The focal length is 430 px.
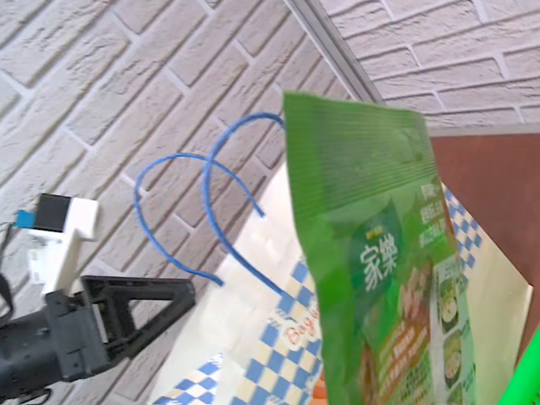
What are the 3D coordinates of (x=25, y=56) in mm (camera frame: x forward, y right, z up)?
(630, -301, 171)

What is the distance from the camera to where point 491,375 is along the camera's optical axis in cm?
38.2

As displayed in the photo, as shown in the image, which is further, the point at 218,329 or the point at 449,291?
the point at 218,329

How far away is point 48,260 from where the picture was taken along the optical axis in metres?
0.382

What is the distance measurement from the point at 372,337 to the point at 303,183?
0.125 feet

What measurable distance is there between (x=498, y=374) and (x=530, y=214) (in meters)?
0.217

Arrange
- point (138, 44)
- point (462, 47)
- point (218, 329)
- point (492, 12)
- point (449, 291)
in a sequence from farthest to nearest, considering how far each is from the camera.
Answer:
point (138, 44) > point (462, 47) > point (492, 12) > point (218, 329) > point (449, 291)

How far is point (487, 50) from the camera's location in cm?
58.4

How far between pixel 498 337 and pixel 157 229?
515mm

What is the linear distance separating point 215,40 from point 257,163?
193 mm

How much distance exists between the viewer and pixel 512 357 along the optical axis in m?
0.400

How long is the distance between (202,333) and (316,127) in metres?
0.323

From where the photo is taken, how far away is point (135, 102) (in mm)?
687

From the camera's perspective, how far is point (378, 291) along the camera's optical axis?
99 mm

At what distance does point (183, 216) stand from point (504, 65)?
53.2 centimetres

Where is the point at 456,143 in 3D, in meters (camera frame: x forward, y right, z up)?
(0.693, 0.319, 0.095)

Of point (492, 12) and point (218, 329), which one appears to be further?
point (492, 12)

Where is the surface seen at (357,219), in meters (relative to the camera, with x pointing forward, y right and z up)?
(0.097, 0.021, -0.004)

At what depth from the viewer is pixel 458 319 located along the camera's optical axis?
0.460ft

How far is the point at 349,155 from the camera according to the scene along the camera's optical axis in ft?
0.320

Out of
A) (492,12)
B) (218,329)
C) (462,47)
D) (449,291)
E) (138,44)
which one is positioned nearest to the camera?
(449,291)

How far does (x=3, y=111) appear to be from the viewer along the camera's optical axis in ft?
2.040

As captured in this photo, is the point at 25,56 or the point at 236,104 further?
the point at 236,104
